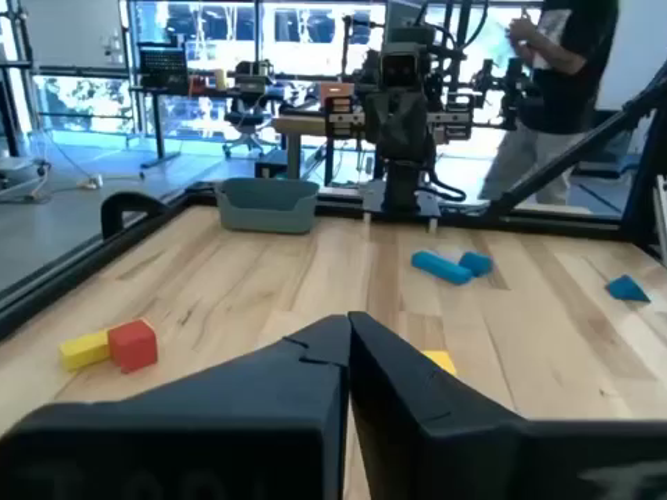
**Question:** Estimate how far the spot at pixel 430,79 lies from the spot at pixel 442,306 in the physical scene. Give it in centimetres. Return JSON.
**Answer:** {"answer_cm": 32.1}

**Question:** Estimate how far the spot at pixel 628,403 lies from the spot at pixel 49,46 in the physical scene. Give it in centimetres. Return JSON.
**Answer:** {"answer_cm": 535.0}

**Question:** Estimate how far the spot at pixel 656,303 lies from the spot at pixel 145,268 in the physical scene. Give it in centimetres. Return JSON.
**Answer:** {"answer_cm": 60.7}

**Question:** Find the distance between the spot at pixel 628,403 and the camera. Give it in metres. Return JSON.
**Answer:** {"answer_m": 0.373}

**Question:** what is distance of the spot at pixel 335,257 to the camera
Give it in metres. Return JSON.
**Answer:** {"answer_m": 0.609}

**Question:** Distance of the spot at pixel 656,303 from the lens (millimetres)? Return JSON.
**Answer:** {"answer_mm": 543}

